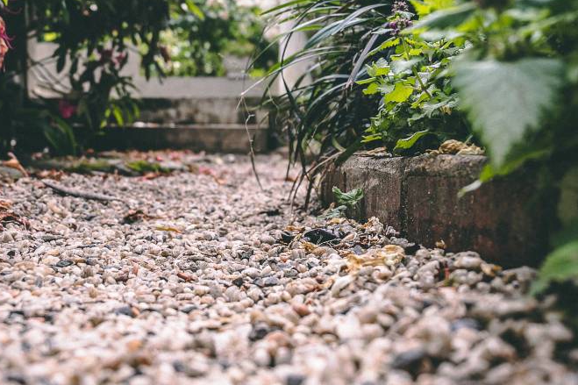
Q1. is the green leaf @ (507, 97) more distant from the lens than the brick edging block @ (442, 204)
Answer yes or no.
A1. no

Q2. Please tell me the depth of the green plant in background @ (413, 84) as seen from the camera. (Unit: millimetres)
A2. Depth: 834 mm.

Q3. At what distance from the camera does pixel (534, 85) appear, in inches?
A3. I'd estimate 20.3 in.

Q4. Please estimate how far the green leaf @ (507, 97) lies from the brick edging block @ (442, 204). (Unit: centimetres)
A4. Roughly 27.3 cm in a straight line.

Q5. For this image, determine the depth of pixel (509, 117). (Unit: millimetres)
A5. 504 mm from the camera.

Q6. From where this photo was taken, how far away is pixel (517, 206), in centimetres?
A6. 66.4 cm.

